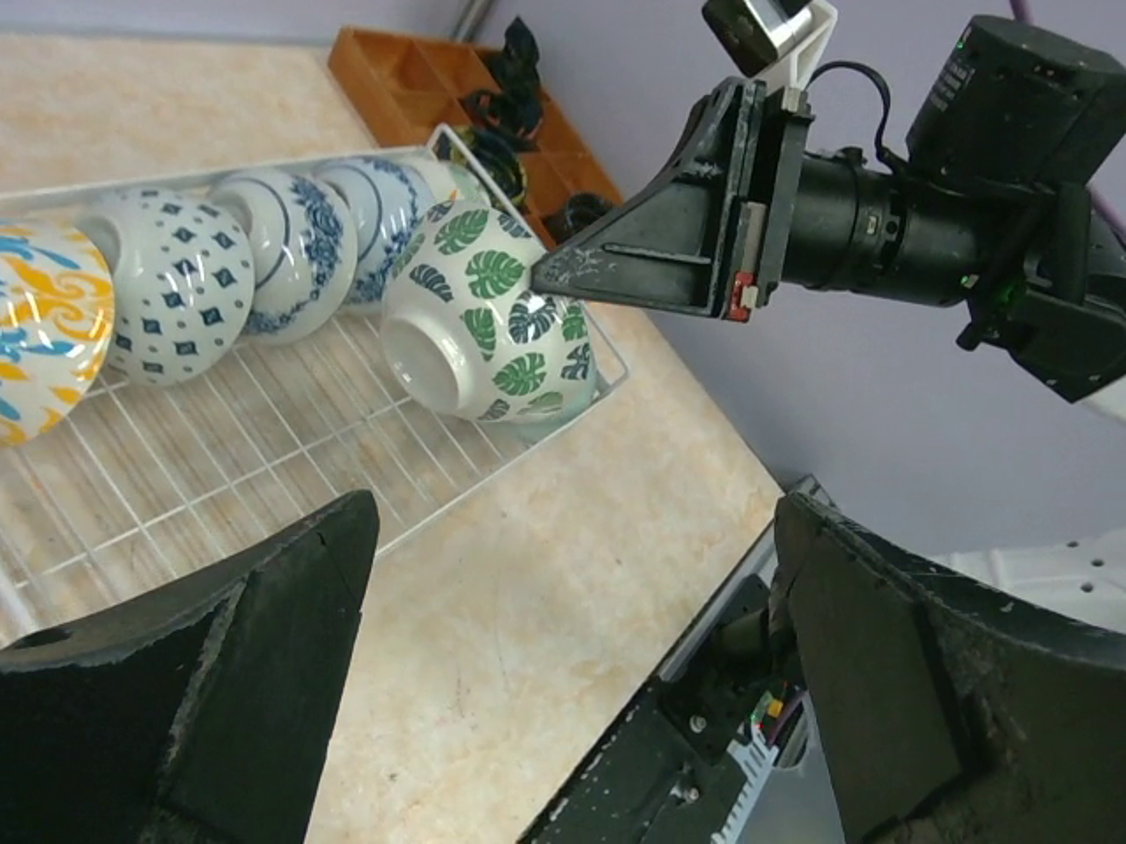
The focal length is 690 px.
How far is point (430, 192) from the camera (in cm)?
49.9
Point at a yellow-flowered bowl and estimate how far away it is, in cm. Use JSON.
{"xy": [57, 289], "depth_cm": 31.8}
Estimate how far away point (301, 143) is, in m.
0.649
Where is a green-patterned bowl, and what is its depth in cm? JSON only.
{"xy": [482, 350], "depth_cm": 29.8}
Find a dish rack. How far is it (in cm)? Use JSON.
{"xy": [150, 484], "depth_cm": 42.5}
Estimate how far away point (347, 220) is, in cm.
44.4
